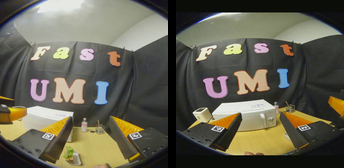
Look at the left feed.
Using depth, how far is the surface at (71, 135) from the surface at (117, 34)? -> 2524 millimetres
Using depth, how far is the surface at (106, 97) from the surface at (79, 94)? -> 323 millimetres
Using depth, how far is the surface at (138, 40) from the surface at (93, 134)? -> 1737 millimetres
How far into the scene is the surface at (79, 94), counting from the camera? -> 825 millimetres
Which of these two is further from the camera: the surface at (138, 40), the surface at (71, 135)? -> The surface at (138, 40)
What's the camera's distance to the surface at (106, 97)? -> 847 millimetres
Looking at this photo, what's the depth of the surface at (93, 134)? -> 602 millimetres
